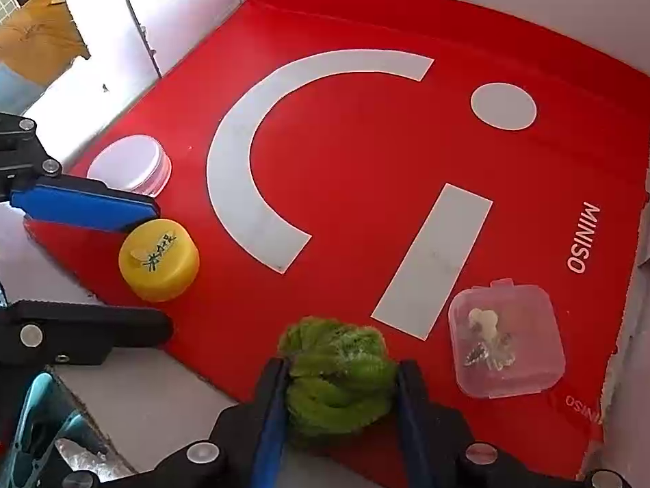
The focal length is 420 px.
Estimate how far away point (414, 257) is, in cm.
15.1
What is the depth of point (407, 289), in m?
0.145
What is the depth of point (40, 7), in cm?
34.8
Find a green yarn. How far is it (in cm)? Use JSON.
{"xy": [343, 371], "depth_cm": 10.8}
